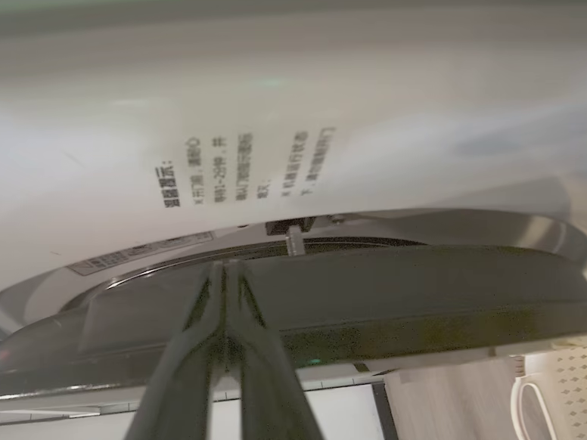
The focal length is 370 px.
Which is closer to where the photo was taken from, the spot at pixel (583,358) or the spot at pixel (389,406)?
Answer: the spot at pixel (583,358)
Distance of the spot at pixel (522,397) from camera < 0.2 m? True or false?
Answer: false
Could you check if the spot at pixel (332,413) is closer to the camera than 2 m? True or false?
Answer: true
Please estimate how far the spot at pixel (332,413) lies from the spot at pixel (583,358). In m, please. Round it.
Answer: ~0.86 m
